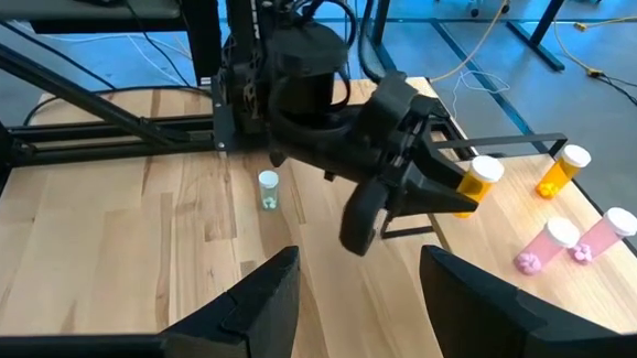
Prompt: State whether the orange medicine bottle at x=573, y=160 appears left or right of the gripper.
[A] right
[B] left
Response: [A] right

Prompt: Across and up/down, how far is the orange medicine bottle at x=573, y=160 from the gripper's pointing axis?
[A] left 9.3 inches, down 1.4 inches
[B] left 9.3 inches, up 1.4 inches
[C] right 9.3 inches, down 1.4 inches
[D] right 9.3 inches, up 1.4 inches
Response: [C] right 9.3 inches, down 1.4 inches

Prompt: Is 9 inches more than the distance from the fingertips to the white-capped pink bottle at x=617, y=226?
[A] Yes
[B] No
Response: [B] No

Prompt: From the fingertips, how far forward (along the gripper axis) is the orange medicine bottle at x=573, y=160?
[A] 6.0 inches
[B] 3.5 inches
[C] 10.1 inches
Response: [C] 10.1 inches

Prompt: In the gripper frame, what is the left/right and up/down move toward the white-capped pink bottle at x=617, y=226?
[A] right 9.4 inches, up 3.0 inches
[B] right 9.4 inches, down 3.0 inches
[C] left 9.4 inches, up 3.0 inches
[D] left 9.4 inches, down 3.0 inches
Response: [B] right 9.4 inches, down 3.0 inches

